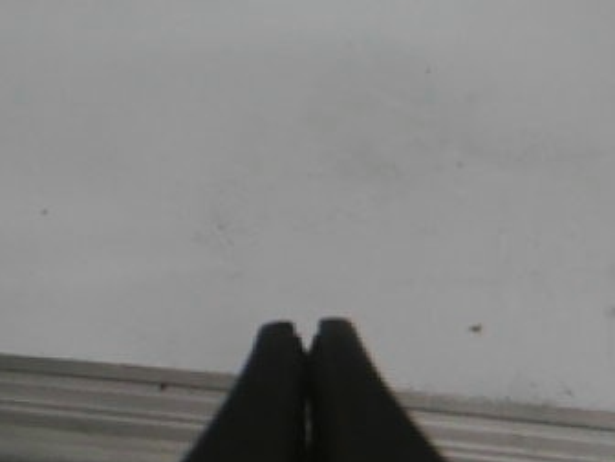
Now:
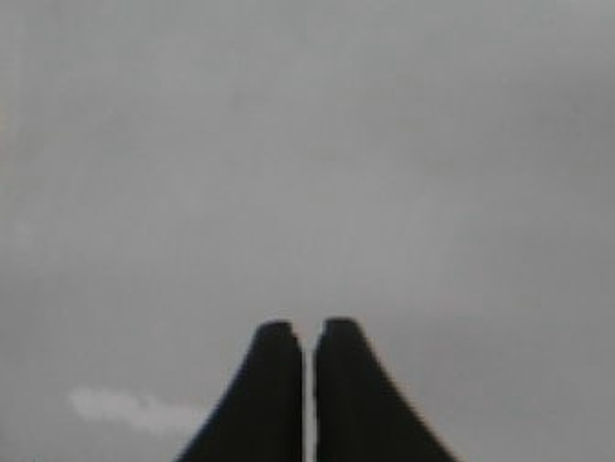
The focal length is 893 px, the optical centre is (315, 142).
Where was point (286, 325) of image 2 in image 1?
on the gripper
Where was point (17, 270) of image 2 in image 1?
out of view
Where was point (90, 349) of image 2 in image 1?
out of view
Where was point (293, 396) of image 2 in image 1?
on the gripper
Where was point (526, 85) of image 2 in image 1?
out of view
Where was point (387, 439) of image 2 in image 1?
on the gripper
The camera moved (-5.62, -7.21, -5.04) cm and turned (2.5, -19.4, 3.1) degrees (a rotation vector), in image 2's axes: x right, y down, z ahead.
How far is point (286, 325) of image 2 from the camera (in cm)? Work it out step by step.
Match in image 1: it moves with the camera, so can't triangulate
Depth by eye ≈ 11.3 cm
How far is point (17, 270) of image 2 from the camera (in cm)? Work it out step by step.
Match in image 1: out of view, so can't triangulate
Depth by eye ≈ 32.7 cm
